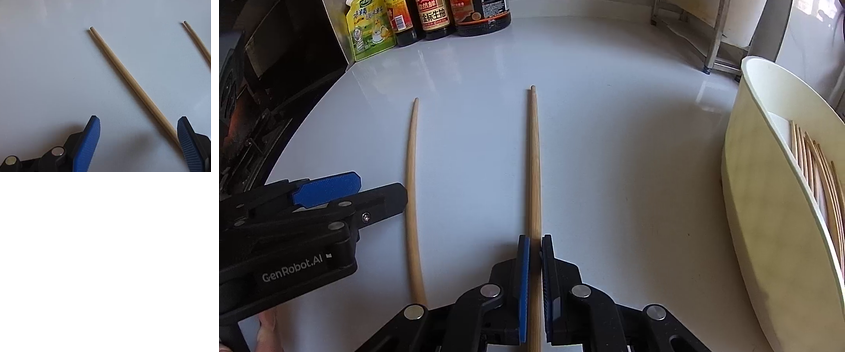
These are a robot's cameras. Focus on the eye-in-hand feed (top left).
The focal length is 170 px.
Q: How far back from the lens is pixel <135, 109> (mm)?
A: about 145 mm
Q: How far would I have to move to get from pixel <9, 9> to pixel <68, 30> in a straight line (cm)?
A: about 14.1 cm
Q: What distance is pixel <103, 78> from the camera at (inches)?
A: about 6.4 in
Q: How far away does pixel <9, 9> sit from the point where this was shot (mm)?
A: about 235 mm
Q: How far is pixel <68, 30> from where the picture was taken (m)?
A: about 0.198 m
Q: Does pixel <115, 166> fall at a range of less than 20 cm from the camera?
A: yep
